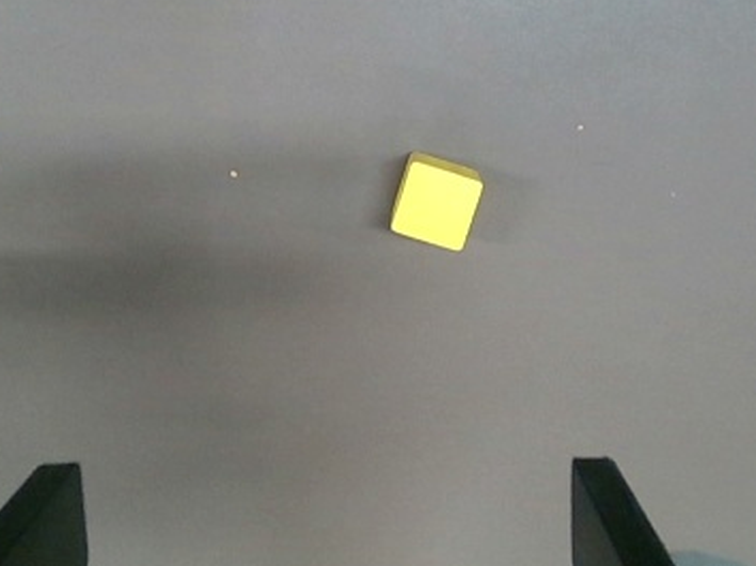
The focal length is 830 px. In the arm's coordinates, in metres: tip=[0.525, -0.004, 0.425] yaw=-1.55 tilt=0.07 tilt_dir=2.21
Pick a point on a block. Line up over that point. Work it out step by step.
Block: at (441, 199)
Where the gripper would land: (396, 163)
Error right in the picture ≈ 0.031 m
Error up in the picture ≈ -0.019 m
Picture right, in the arm's axes = (cos(yaw), sin(yaw)) = (cos(-1.55), sin(-1.55)) = (0.021, -1.000)
Picture up, in the arm's axes = (-sin(yaw), cos(yaw)) = (1.000, 0.021)
Move = error right × picture right + error up × picture up = 0.031 × (0.021, -1.000) + (-0.019) × (1.000, 0.021) = (-0.018, -0.031) m
Target = tip + move = (0.525, -0.004) + (-0.018, -0.031) = (0.507, -0.035) m
Length of the move = √((-0.018)² + (-0.031)²) = 0.036 m
Lined up already (within 0.02 m)? 0.036 ≥ 0.02, so no
